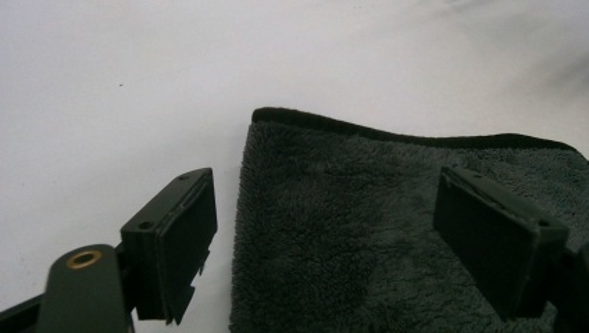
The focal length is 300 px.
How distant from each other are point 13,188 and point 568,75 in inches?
16.37

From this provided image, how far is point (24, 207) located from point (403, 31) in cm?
30.4

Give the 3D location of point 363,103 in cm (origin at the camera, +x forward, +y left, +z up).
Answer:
(21.6, -4.9, 4.5)

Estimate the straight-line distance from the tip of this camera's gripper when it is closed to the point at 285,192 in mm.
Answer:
31

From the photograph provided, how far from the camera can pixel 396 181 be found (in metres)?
0.156

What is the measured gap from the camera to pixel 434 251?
0.127 m

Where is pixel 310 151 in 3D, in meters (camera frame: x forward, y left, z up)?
(0.153, -0.008, 0.008)

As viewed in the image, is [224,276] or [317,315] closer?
[317,315]

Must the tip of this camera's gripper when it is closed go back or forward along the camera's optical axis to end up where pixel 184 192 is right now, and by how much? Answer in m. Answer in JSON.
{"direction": "back", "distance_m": 0.035}

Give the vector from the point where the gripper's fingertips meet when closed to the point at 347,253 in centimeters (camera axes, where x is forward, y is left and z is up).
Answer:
(1.4, -1.3, -2.9)

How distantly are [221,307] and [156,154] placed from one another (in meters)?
0.092

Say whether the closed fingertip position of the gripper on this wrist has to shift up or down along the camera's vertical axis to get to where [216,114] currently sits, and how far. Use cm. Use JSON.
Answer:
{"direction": "up", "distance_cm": 4.1}

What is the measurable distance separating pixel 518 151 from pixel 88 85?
0.272 m

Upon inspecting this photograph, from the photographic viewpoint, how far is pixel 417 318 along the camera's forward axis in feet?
0.395

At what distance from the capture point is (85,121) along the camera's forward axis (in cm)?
17.8

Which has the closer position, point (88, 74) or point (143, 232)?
point (143, 232)

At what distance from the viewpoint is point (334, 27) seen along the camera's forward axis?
26.7cm

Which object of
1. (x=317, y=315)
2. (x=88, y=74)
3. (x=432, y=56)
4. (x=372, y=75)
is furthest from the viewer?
(x=432, y=56)

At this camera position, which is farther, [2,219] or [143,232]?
[2,219]

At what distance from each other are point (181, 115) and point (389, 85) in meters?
0.153

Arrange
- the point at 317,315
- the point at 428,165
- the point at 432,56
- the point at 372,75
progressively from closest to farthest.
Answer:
the point at 317,315, the point at 428,165, the point at 372,75, the point at 432,56

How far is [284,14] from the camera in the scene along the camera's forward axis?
26.9cm

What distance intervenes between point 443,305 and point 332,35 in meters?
0.220

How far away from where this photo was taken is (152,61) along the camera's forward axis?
21.4 centimetres

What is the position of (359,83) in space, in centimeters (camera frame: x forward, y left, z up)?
(22.7, -4.8, 6.2)

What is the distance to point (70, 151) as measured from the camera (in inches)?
6.52

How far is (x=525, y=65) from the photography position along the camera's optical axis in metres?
0.270
